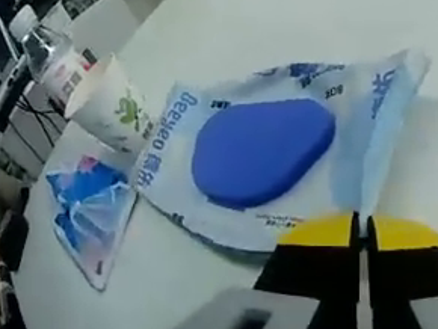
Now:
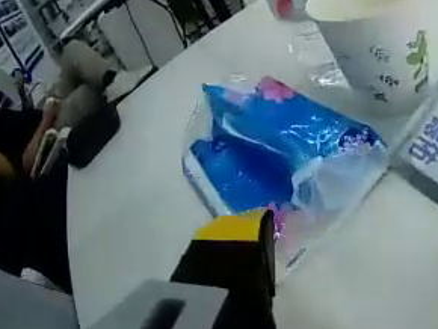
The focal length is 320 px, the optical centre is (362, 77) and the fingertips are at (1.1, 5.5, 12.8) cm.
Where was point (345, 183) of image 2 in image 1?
[111, 215]
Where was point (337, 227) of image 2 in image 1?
[120, 244]
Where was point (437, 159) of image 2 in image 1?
[150, 183]
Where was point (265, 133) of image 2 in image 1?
[80, 197]
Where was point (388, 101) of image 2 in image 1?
[131, 151]
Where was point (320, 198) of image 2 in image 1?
[98, 228]
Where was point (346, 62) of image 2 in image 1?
[96, 135]
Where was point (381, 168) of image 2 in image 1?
[132, 198]
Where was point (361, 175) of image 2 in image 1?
[120, 207]
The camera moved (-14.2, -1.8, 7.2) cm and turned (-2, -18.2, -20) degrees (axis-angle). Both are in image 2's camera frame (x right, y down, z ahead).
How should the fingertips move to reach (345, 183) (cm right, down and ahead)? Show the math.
Match in image 1: (111, 215)
Lens distortion: too large to triangulate
Depth ≈ 15.1 cm
Right of the camera ≈ -0.9 cm
Down from the camera ≈ 5.2 cm
Offset = (right, down, depth) − fingertips = (-0.9, 5.2, 15.1) − (1.1, 5.5, 12.8) = (-2.0, -0.3, 2.3) cm
Is that point where the fingertips would close? no
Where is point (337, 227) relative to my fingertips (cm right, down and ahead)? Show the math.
Match in image 1: (120, 244)
Lens distortion: too large to triangulate
Depth ≈ 15.5 cm
Right of the camera ≈ -1.3 cm
Down from the camera ≈ 7.9 cm
Offset = (right, down, depth) − fingertips = (-1.3, 7.9, 15.5) − (1.1, 5.5, 12.8) = (-2.4, 2.4, 2.7) cm
Is that point where the fingertips would close? no
